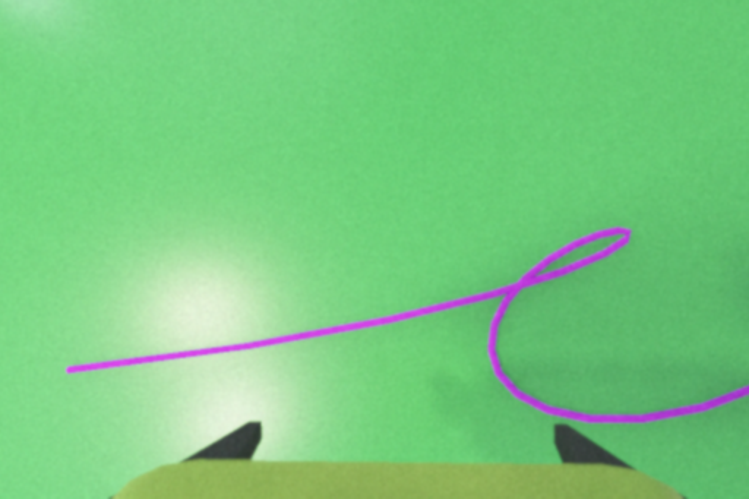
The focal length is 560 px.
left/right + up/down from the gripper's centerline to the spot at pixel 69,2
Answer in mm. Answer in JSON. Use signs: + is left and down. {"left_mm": 176, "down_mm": -154}
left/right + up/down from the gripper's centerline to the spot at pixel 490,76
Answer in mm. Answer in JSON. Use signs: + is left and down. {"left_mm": -37, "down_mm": -114}
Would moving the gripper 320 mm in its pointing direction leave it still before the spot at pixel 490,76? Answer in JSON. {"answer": false}
